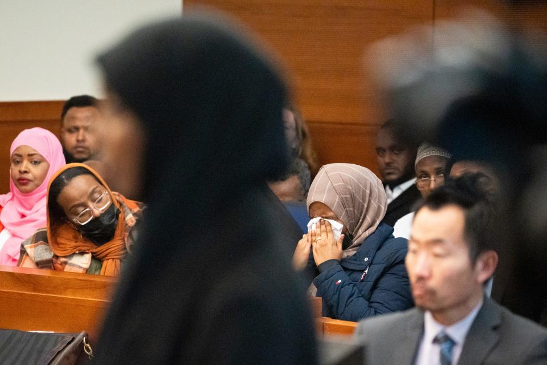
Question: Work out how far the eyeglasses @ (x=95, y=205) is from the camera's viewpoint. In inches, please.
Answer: 155.5 inches

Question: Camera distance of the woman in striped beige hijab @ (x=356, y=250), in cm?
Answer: 355.9 centimeters

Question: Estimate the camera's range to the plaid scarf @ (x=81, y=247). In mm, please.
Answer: 3926 millimeters

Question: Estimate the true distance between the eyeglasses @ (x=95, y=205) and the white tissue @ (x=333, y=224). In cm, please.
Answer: 82.6 centimeters

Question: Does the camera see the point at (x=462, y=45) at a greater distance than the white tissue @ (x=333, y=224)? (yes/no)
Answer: No

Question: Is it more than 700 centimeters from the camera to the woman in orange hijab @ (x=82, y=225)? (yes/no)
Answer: No

